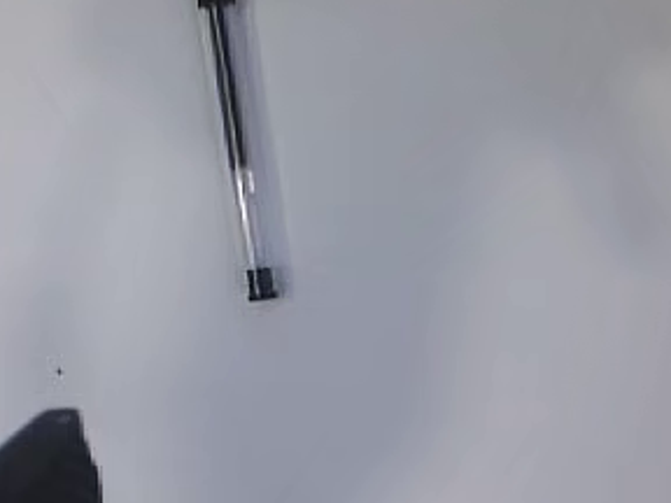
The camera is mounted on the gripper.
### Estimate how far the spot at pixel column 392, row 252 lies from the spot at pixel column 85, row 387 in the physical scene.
92 mm

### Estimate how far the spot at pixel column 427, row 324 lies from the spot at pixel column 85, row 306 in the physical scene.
95 mm

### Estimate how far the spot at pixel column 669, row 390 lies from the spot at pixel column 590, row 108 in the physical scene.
82 mm

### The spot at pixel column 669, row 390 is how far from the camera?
316 mm

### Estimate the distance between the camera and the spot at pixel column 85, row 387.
322 mm

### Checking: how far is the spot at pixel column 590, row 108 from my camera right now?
320 mm

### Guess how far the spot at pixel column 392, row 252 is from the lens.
320 mm

